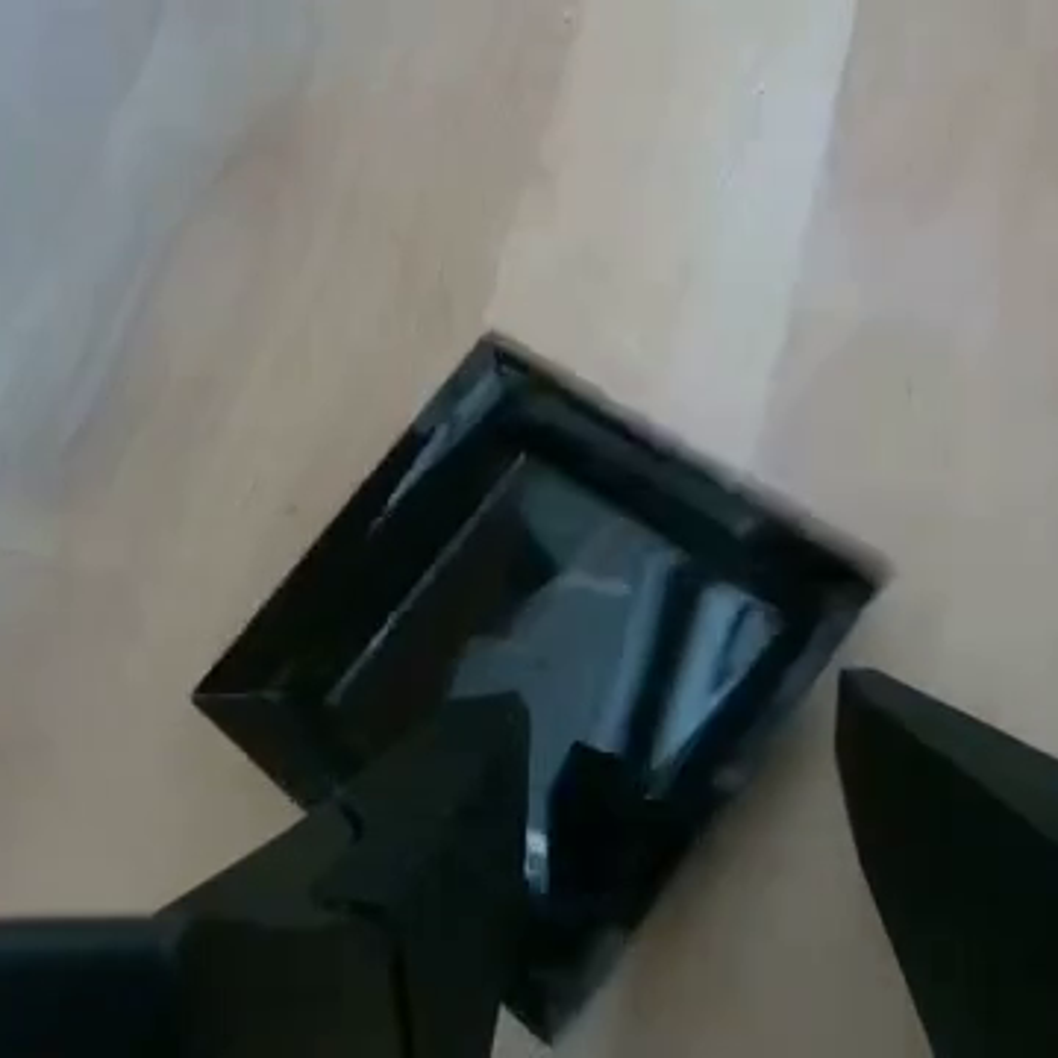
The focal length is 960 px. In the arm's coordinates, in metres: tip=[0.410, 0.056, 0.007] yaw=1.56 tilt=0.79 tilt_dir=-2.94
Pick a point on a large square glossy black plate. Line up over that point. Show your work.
Large square glossy black plate: at (448, 574)
Where the gripper would land: (676, 713)
Offset right in the picture ≈ -0.029 m
Offset up in the picture ≈ 0.021 m
Picture right, in the arm's axes = (cos(yaw), sin(yaw)) = (cos(1.56), sin(1.56)) = (0.011, 1.000)
Picture up, in the arm's axes = (-sin(yaw), cos(yaw)) = (-1.000, 0.011)
Move = offset right × picture right + offset up × picture up = -0.029 × (0.011, 1.000) + 0.021 × (-1.000, 0.011) = (-0.021, -0.029) m
Target = tip + move = (0.410, 0.056) + (-0.021, -0.029) = (0.389, 0.027) m
Distance to move = √((-0.021)² + (-0.029)²) = 0.036 m
Lined up to begin with (within 0.02 m)? 0.036 ≥ 0.02, so no
